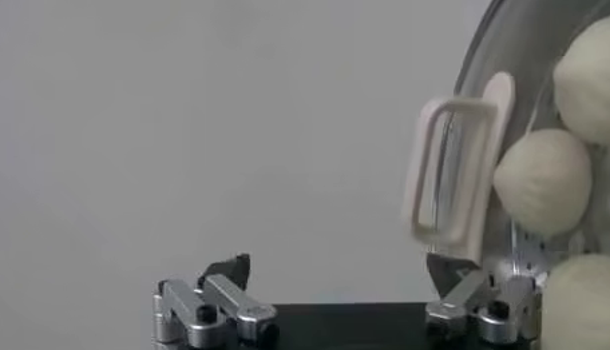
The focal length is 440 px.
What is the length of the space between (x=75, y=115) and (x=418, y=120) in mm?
465

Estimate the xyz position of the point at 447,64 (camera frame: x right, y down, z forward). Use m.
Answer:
(0.192, -0.149, 0.582)

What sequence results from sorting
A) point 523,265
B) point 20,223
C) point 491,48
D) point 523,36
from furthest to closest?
1. point 20,223
2. point 523,265
3. point 491,48
4. point 523,36

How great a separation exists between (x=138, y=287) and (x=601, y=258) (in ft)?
1.816

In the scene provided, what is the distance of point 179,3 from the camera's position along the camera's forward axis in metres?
0.579

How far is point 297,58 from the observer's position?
581mm

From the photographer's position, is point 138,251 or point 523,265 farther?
point 138,251

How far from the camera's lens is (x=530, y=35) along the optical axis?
0.309 metres

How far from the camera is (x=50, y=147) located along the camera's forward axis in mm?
603

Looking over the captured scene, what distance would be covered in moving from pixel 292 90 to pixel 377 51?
4.95 inches

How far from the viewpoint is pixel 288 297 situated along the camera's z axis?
0.615m

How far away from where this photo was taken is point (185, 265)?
0.611 m

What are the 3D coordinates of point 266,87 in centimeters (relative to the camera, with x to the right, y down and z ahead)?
(-5.1, -11.7, 58.6)

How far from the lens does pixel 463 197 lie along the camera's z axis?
361mm

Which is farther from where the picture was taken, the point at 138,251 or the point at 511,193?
the point at 138,251

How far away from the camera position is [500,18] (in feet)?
1.034

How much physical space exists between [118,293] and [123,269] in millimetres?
35

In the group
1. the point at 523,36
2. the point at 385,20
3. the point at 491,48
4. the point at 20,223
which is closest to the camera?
the point at 523,36

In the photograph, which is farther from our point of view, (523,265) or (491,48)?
(523,265)

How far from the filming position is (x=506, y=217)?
36.7cm

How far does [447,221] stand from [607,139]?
5.73 inches

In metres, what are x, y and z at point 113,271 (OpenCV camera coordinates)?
(-0.265, 0.133, 0.616)

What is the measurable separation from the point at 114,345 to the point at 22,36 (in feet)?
1.444
